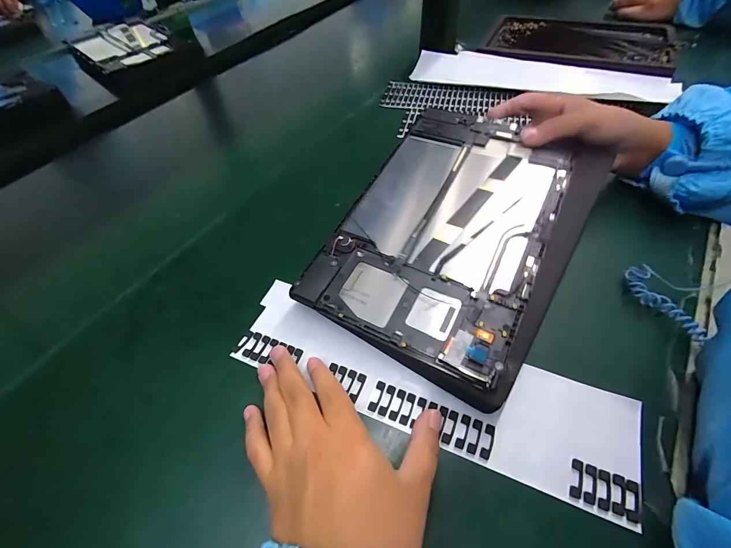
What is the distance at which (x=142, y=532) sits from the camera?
0.212 metres

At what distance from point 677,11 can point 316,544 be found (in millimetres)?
884

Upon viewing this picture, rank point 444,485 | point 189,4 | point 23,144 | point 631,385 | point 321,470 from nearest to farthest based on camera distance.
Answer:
point 321,470 < point 444,485 < point 631,385 < point 23,144 < point 189,4

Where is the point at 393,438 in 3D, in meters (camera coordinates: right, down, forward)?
(0.017, 0.101, 0.206)

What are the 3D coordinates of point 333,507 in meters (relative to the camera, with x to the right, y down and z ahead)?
(-0.014, 0.104, 0.149)

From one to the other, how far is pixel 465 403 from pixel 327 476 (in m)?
0.098

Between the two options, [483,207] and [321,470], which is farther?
[483,207]

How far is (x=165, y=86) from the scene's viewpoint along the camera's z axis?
1.930ft

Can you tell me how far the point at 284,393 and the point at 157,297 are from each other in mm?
151

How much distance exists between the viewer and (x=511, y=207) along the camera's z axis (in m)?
0.269

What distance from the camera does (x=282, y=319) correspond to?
25.2 centimetres

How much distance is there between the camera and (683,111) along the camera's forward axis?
27.5 centimetres

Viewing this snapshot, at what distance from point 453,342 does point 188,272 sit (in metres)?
0.224

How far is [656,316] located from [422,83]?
1.306ft

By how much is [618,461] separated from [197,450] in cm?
27.8

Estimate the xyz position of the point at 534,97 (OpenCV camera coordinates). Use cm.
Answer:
(15.8, -16.5, 31.4)

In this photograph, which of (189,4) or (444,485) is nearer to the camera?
(444,485)

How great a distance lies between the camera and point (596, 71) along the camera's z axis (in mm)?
450

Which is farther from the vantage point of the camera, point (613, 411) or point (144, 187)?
point (144, 187)

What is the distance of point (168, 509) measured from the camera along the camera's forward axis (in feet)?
0.736

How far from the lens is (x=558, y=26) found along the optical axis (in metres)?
0.540

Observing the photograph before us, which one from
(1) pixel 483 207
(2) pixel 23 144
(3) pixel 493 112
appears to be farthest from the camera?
(2) pixel 23 144

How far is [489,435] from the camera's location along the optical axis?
0.202 metres
